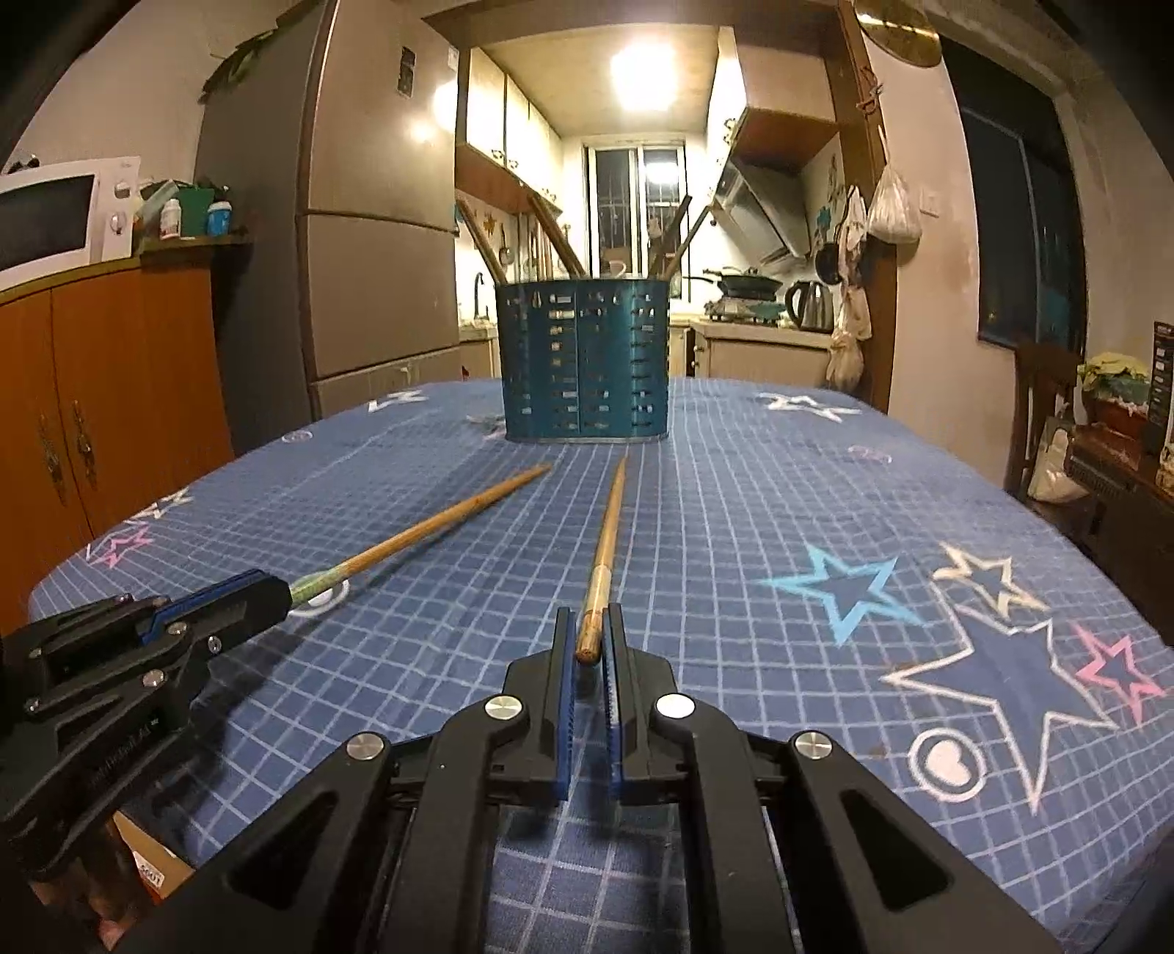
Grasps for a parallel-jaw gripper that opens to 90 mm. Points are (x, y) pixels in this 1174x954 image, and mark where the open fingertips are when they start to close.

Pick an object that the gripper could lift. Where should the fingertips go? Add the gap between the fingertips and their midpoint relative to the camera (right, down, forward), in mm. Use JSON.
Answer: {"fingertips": [[577, 545], [639, 546]], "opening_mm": 29, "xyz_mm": [11, 22, 212]}

